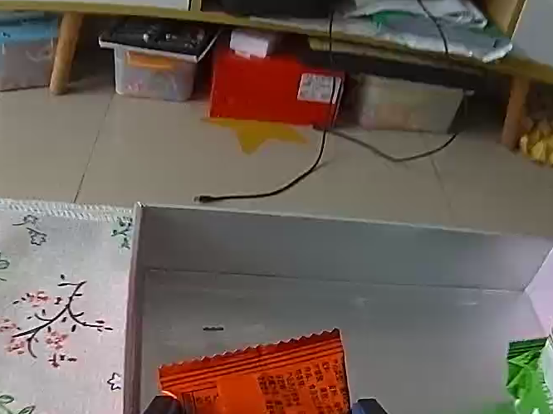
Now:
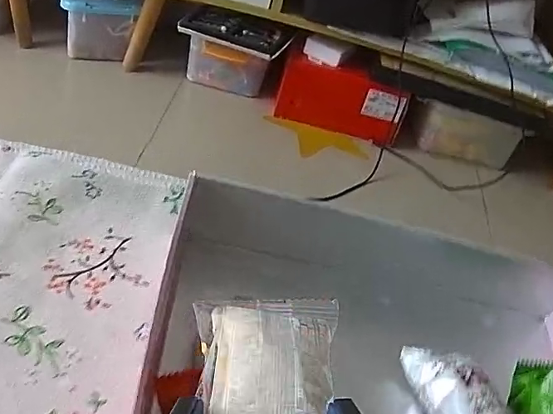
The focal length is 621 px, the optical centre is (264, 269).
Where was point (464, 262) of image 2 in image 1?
[436, 247]
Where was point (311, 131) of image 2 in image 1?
[250, 126]
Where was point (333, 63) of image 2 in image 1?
[262, 54]
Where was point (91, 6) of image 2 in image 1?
[9, 35]
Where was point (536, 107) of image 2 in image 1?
[473, 65]
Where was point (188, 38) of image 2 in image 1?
[111, 52]
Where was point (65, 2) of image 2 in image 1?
out of view
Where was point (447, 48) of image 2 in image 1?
[374, 21]
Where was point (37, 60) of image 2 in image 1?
out of view
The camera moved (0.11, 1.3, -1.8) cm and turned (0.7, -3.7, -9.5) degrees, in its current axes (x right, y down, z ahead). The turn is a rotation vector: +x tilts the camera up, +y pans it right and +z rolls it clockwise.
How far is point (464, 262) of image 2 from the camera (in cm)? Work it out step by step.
Match in image 1: (436, 247)
Lens distortion: too large to triangulate
Depth by eye ≈ 33.3 cm
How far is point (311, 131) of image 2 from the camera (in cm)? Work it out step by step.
Match in image 1: (250, 126)
Lens distortion: small
With the camera's turn undone = (250, 126) rotated by (-0.7, 3.7, 9.5) degrees = (313, 137)
Parallax in y = 137 − 131 = 6 px, too small to triangulate
Depth by eye ≈ 101.9 cm
